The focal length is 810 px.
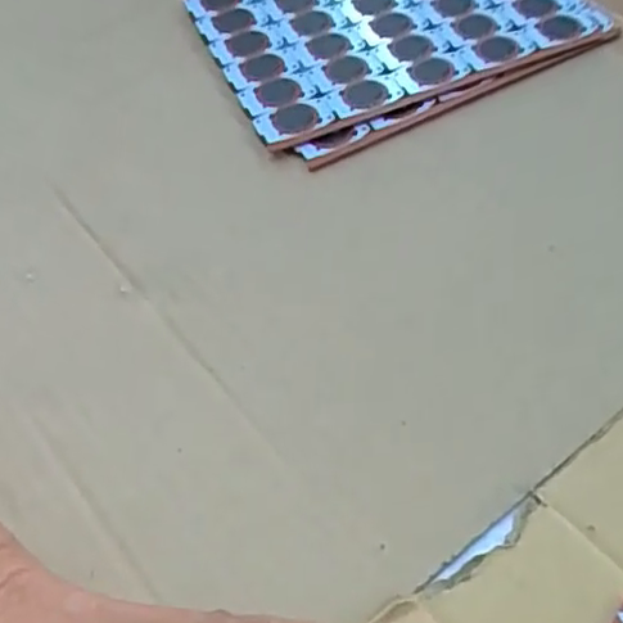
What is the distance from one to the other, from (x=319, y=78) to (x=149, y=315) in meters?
0.128

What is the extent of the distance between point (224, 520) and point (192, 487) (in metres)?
0.014

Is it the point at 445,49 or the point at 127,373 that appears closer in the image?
the point at 127,373

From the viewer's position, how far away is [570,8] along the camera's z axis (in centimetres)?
34.9

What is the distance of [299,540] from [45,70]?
0.800ft

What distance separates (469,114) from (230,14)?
12.1 cm

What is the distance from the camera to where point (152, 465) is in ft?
0.783

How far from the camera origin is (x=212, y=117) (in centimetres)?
32.8

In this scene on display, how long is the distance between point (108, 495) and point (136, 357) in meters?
0.047

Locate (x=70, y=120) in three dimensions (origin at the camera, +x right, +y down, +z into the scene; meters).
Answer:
(-0.103, -0.082, 0.345)

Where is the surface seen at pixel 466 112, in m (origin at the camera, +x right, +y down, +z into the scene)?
(0.062, -0.079, 0.320)

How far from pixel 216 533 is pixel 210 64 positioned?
8.10 inches

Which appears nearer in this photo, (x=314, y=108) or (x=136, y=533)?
(x=136, y=533)

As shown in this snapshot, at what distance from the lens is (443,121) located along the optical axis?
12.54 inches

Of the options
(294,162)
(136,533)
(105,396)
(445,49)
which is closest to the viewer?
(136,533)

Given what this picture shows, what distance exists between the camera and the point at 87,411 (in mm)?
252

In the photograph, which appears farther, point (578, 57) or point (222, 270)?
point (578, 57)

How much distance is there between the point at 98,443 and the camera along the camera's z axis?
245 millimetres

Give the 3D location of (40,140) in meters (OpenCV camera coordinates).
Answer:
(-0.114, -0.072, 0.339)

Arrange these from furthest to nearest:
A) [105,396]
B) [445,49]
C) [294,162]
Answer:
[445,49], [294,162], [105,396]

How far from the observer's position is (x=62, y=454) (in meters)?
0.242

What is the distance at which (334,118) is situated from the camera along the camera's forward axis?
0.317 metres

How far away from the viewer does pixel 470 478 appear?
0.228 meters
